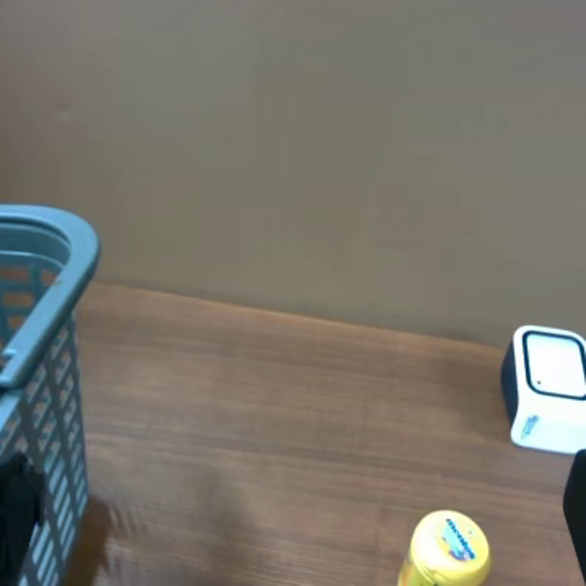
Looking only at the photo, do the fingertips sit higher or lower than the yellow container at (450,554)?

higher

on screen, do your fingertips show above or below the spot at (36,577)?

above

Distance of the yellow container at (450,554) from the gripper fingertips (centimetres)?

34.5

